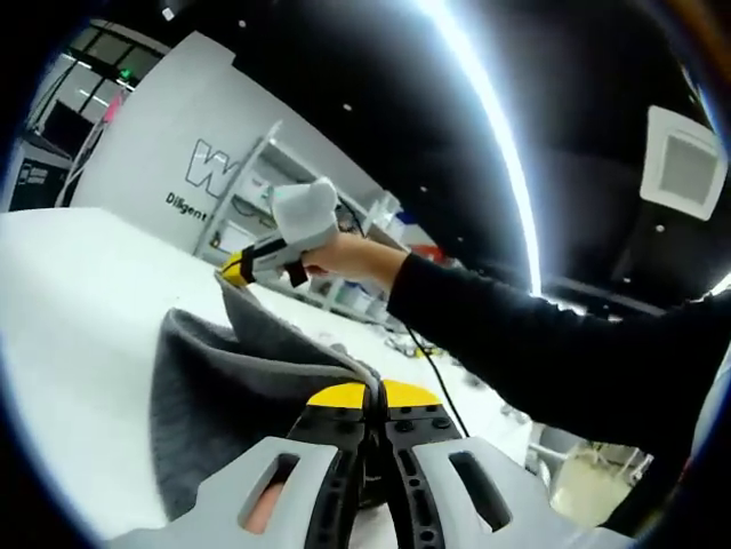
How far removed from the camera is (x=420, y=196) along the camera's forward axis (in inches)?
145.16

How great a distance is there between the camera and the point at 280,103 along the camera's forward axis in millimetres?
2285

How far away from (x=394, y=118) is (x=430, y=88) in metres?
0.623

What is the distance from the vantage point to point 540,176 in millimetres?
2187

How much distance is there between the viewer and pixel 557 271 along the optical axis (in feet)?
12.341

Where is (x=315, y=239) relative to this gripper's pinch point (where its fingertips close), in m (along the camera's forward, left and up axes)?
(0.135, 0.057, 0.088)

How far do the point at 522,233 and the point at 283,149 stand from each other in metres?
3.677

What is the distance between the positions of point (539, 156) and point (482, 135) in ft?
2.266

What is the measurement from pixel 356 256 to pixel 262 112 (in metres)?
2.946

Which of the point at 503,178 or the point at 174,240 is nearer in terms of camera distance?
the point at 174,240

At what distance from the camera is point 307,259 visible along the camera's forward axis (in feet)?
0.904

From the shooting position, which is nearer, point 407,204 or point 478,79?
point 478,79

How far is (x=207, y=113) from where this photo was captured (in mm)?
1740

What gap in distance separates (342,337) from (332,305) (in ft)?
6.779

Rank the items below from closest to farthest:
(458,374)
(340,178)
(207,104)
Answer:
(458,374), (207,104), (340,178)

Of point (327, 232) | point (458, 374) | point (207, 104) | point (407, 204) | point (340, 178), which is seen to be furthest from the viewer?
point (407, 204)

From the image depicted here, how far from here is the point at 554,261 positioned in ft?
11.598

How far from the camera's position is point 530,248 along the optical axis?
3.123 meters

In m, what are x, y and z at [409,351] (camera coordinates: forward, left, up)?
(1.135, -0.193, -0.381)

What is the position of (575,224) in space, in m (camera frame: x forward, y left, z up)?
(2.471, -2.917, 0.697)

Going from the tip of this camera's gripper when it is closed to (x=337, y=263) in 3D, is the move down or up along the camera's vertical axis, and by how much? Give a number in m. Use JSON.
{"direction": "up", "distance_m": 0.062}

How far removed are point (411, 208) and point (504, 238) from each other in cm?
175.4

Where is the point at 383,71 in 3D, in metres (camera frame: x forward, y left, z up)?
(1.785, -0.131, 2.008)

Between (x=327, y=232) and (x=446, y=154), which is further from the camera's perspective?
(x=446, y=154)

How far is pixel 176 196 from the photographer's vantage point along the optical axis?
71.12 inches

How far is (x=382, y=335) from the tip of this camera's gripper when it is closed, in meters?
1.358

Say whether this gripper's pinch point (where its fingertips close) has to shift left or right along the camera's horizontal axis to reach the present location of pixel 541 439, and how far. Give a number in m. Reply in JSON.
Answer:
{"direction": "right", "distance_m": 0.882}
